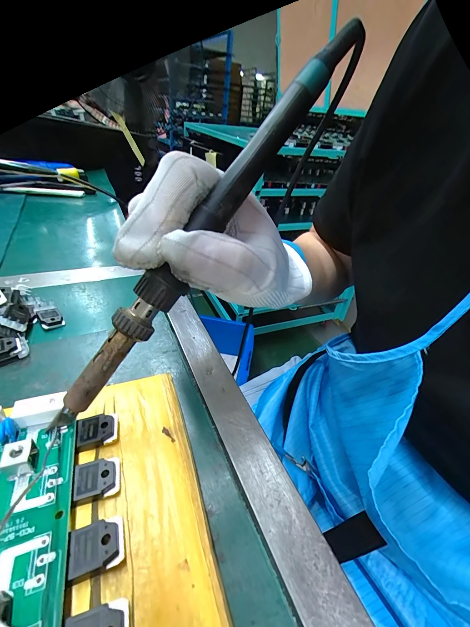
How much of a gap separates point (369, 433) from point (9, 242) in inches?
16.32

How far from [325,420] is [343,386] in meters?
0.103

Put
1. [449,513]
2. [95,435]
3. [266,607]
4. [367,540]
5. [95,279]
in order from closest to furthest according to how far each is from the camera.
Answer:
1. [266,607]
2. [95,435]
3. [449,513]
4. [367,540]
5. [95,279]

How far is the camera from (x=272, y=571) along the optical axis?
0.393ft

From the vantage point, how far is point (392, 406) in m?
0.196

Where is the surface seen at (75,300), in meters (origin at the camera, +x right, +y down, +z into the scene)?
(-0.145, -0.011, 0.257)

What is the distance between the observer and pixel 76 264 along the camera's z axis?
29.8cm

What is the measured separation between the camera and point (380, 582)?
0.756 feet

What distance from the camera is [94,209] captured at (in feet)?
1.506

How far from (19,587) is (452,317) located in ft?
0.722

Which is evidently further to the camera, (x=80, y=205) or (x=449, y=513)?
(x=80, y=205)

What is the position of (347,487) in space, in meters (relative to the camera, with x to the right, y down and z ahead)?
(0.107, 0.165, 0.269)

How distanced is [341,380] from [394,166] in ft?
0.556

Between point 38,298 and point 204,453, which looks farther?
point 38,298

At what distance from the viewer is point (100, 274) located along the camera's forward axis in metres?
0.286

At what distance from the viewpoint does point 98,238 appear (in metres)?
0.360

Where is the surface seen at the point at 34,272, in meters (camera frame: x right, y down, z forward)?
(-0.196, -0.040, 0.277)

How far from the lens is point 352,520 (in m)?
0.238

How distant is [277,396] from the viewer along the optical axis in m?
0.339

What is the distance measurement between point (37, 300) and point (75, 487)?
0.181m

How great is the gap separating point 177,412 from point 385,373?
5.63 inches

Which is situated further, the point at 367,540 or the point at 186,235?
the point at 367,540

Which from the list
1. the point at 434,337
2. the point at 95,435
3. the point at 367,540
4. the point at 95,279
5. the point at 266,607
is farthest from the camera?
the point at 95,279
